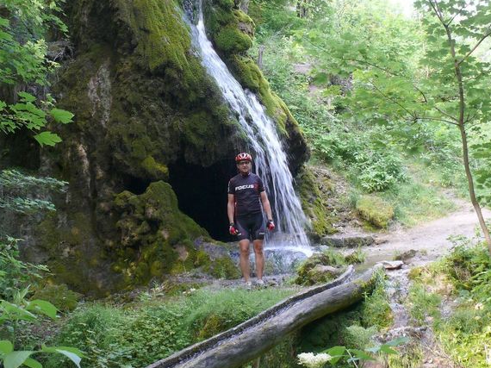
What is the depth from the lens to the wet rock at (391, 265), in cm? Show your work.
Opposite edges: (382, 266), (403, 264)
True size across the line of sight ≈ 29.5 cm
Apparent size = √((403 − 382)² + (266 − 264)²) = 21 px
Focal length ≈ 460 px
Distance from the camera = focal length × true size ÷ apparent size = 460 × 29.5 ÷ 21 = 646.2 cm
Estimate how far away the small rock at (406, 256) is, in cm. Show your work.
Opposite edges: (395, 259), (417, 251)
True size across the line of sight ≈ 36.4 cm
Apparent size = √((417 − 395)² + (259 − 251)²) = 23 px
Distance from the camera = focal length × true size ÷ apparent size = 460 × 36.4 ÷ 23 = 728.0 cm
